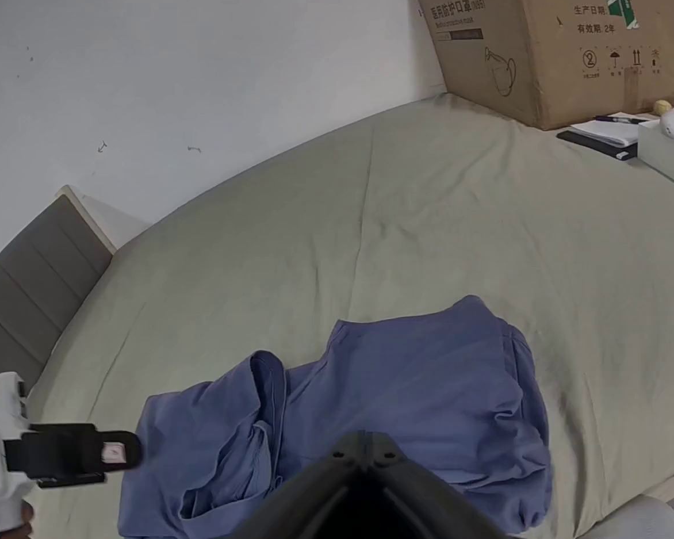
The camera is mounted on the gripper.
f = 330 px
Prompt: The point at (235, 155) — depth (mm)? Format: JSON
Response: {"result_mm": 1125}

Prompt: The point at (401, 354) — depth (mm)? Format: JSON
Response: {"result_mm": 266}

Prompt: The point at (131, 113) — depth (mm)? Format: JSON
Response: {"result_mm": 971}

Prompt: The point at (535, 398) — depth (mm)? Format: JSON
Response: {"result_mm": 183}

